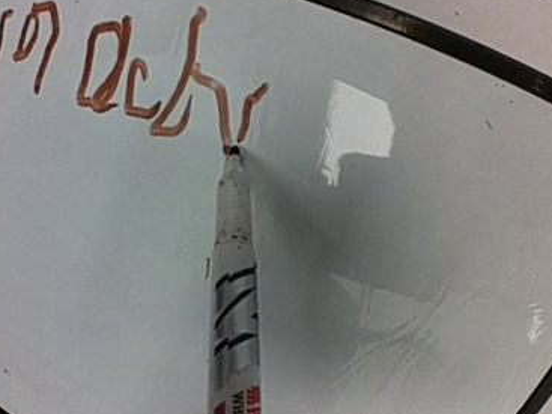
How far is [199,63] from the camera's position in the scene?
5.39 inches

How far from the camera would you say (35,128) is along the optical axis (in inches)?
6.33

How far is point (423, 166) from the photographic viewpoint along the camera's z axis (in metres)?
0.128

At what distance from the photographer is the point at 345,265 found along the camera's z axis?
0.142 metres

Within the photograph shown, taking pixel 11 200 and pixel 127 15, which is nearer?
pixel 127 15

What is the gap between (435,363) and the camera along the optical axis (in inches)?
5.61

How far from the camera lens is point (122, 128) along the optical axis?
0.151 metres

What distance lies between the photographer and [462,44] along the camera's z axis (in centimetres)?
11.6

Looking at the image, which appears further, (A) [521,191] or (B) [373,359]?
(B) [373,359]

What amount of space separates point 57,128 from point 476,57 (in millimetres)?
127

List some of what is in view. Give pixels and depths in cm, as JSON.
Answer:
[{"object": "whiteboard marker", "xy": [232, 328], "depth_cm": 10.0}]

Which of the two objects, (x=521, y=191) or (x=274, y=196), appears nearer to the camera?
(x=521, y=191)

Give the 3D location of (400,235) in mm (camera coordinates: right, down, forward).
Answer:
(33, 8, 135)

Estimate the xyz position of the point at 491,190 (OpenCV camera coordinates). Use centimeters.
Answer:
(5.5, -0.4, 12.4)

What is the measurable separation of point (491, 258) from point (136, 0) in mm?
121

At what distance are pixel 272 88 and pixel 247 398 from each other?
3.09 inches

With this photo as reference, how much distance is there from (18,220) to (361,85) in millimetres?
131

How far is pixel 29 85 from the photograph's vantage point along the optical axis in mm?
156
